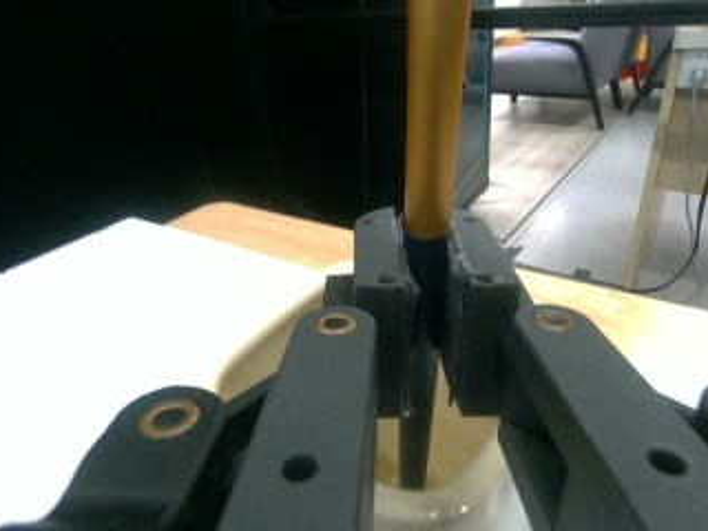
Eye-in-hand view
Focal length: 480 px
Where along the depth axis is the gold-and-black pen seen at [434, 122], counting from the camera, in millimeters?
86 mm, roughly.
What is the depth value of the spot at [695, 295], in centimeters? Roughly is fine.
Somewhere near 142 cm.
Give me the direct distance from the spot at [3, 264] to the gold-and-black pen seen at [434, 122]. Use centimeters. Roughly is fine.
roughly 121 cm
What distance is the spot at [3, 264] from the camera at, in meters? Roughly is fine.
That's 1.04 m.
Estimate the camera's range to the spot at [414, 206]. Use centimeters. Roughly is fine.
The spot at [414, 206] sits about 10 cm away.
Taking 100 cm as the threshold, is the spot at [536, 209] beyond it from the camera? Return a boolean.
true
